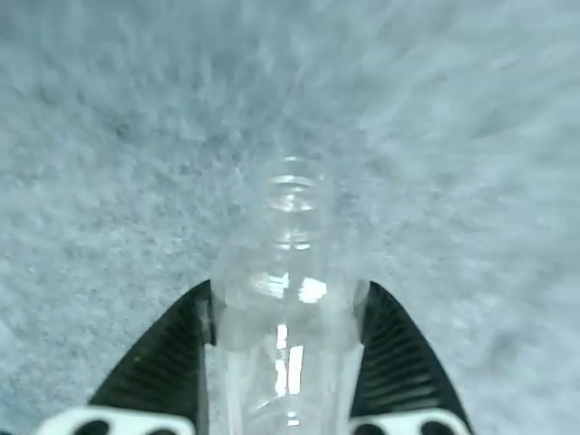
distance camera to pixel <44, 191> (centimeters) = 14.3
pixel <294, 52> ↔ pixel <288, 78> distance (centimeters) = 0.7
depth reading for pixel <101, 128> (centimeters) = 13.0
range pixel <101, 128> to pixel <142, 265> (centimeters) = 5.3
